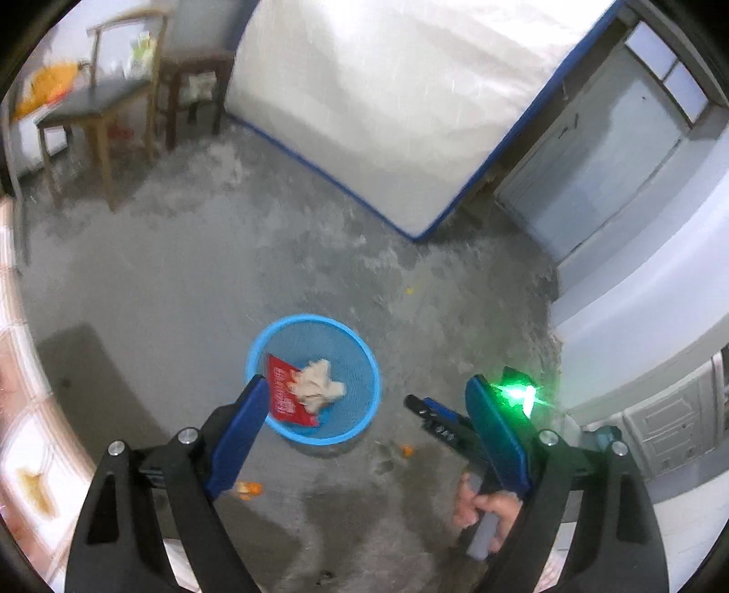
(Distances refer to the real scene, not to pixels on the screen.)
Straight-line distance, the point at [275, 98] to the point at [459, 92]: eighty-five centimetres.
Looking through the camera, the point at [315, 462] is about sixty-one centimetres away.
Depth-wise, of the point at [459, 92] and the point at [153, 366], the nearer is the point at [153, 366].
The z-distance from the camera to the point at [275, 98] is one hundred three centimetres.
